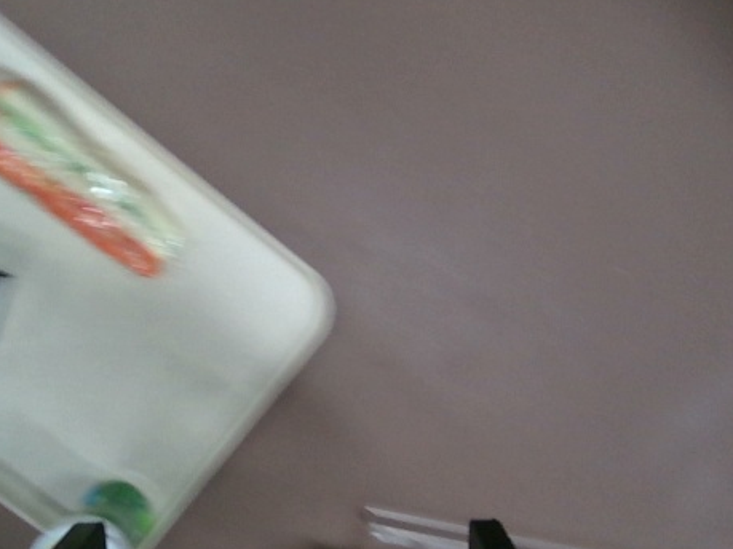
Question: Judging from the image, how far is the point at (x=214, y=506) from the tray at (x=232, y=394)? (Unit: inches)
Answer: It comes to 3.4 in.

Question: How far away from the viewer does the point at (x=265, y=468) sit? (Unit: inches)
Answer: Estimated at 17.3 in.

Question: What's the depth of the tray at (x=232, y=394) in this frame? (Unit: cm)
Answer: The tray at (x=232, y=394) sits about 43.4 cm away.

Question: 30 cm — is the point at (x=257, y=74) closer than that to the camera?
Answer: No.

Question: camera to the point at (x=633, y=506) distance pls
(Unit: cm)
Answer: Roughly 47.2 cm from the viewpoint.

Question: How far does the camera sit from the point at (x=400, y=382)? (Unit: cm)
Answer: Approximately 45.0 cm.

